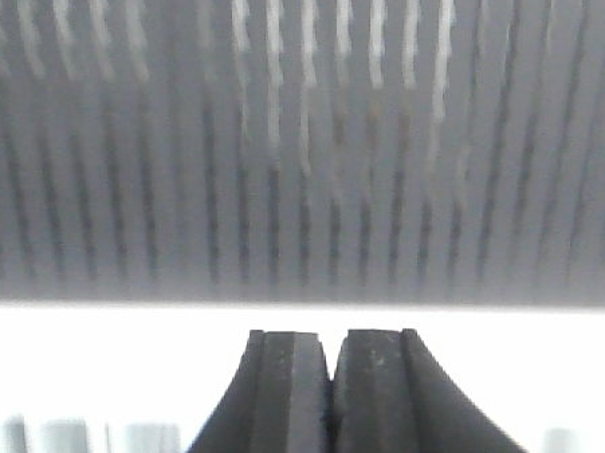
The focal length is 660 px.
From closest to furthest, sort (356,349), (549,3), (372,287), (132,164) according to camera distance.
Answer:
1. (356,349)
2. (549,3)
3. (132,164)
4. (372,287)

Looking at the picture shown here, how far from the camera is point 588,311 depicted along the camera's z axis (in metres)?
0.369

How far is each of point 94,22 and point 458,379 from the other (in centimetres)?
24.4

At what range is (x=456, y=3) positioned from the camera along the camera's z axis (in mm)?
302

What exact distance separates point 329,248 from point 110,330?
0.127 m

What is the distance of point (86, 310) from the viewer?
0.370 meters

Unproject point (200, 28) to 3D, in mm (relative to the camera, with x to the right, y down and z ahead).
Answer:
(-47, -93, 309)

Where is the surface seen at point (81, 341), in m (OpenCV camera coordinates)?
(-0.119, 0.062, 0.370)

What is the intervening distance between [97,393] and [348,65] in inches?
8.27

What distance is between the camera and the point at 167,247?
14.06 inches

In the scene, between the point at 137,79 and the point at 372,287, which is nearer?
the point at 137,79

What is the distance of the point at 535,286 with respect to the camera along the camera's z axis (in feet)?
1.196

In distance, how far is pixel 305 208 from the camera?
34.7cm

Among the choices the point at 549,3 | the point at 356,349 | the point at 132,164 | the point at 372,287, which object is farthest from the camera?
the point at 372,287

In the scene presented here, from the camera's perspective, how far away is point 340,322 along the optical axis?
359mm

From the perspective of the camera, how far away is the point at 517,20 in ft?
1.000

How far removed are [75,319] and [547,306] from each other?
0.856ft

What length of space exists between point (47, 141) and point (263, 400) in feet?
0.912

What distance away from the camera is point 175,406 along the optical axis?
0.343 m

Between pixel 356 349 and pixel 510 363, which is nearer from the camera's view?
pixel 356 349

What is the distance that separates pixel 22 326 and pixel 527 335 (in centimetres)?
27.8

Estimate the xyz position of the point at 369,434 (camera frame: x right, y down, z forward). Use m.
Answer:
(0.008, 0.026, 0.083)

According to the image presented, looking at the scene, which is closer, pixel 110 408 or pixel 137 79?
pixel 137 79
